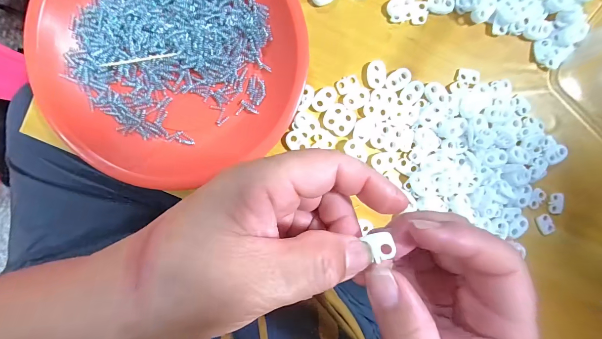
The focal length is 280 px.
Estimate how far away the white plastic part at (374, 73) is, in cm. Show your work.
Edges: (376, 60), (376, 89)
Physical size ~ 2.4 cm
Size in pixels = 89 - 60 = 29 px
Depth = focal length * physical size / size in pixels = 280 * 2.4 / 29 = 23.2 cm
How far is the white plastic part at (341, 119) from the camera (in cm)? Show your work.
Edges: (324, 112), (353, 128)
Physical size ~ 2.7 cm
Size in pixels = sqrt((353 - 324)**2 + (128 - 112)**2) = 33 px
Depth = focal length * physical size / size in pixels = 280 * 2.7 / 33 = 22.9 cm
